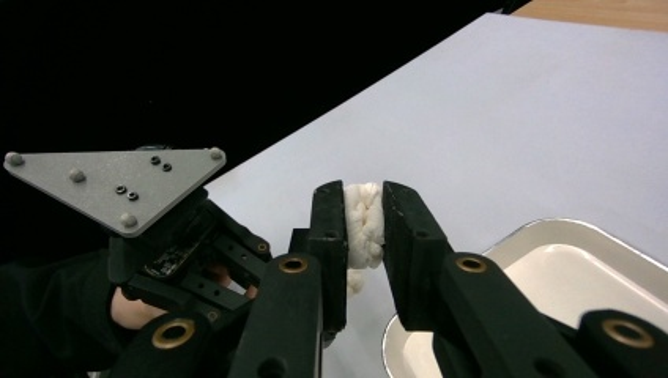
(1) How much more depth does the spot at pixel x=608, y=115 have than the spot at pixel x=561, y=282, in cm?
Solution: approximately 7.6 centimeters
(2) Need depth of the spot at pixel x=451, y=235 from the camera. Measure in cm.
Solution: approximately 26.6 centimeters
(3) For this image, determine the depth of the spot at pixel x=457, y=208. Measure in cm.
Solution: approximately 28.2 centimeters
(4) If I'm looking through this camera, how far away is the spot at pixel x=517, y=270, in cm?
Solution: approximately 22.3 centimeters
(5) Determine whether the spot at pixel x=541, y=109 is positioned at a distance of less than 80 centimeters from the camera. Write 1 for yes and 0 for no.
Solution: 1
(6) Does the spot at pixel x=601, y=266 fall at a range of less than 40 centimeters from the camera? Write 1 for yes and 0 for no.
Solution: 1
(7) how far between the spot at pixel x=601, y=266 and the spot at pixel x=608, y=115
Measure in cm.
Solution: approximately 15.1 centimeters
